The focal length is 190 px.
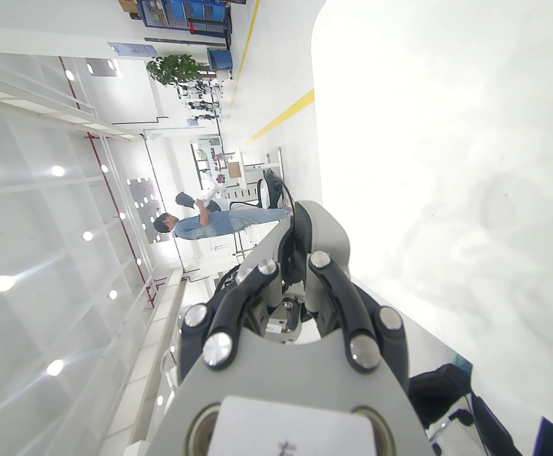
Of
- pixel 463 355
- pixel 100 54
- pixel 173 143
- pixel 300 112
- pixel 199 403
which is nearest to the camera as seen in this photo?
pixel 199 403

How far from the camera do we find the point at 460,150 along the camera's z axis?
0.731ft

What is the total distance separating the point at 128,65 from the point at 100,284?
574.1cm

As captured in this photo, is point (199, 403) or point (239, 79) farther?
point (239, 79)

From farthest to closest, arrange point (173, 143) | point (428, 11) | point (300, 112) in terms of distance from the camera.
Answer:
point (173, 143)
point (300, 112)
point (428, 11)

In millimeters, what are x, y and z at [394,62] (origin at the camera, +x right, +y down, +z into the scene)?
(144, -214, 275)

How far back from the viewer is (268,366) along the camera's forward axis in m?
0.056

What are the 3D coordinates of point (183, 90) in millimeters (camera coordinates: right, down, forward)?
(-3034, -3395, 5329)

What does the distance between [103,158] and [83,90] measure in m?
1.705

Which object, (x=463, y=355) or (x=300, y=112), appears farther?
(x=300, y=112)

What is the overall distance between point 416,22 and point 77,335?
19.882 feet

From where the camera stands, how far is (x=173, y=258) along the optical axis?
6.358 meters

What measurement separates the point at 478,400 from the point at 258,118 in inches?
154.17

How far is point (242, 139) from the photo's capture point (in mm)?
4888

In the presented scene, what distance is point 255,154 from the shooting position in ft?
13.696

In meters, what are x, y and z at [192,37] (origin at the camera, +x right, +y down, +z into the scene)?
(-2.167, -3.789, 4.157)

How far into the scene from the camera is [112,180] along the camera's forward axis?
5550 mm

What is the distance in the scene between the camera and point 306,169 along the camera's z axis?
2.149 meters

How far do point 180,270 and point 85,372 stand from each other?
10.093 ft

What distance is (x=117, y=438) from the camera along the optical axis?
3.465m

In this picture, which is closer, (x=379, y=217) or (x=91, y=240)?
(x=379, y=217)

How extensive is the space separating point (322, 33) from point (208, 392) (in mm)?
566

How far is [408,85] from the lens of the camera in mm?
263
